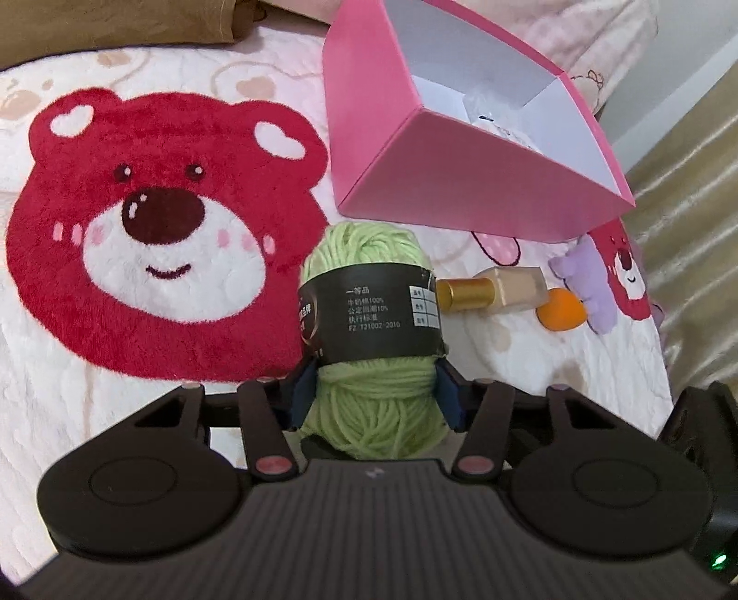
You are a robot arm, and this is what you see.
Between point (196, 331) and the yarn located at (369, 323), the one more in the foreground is the yarn located at (369, 323).
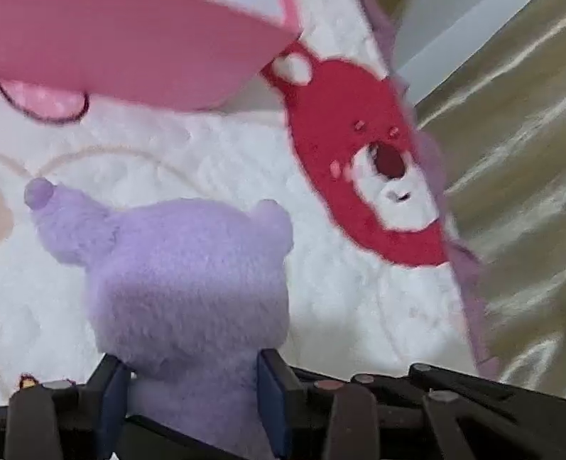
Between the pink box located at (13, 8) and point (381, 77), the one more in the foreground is the pink box located at (13, 8).
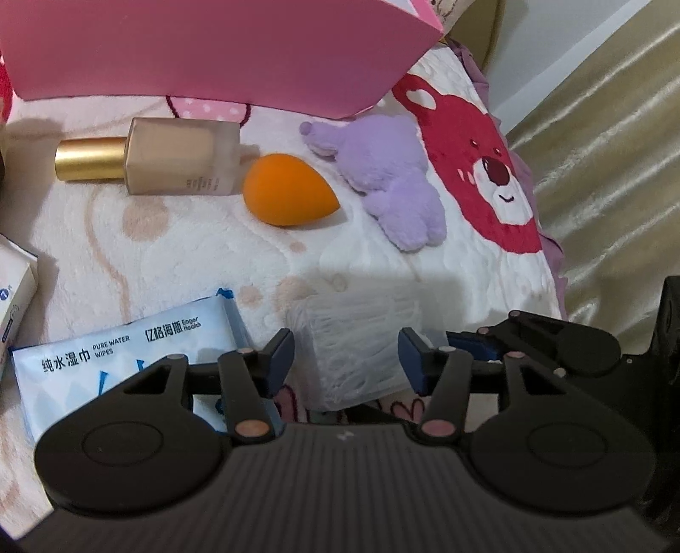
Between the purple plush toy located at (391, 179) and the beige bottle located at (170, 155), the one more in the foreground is the beige bottle.
